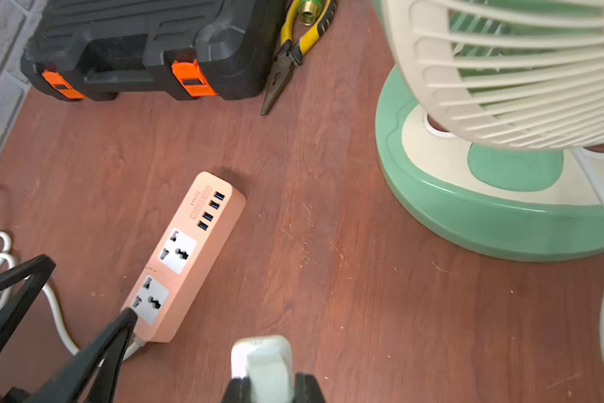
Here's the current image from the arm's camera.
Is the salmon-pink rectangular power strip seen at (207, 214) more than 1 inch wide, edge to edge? yes
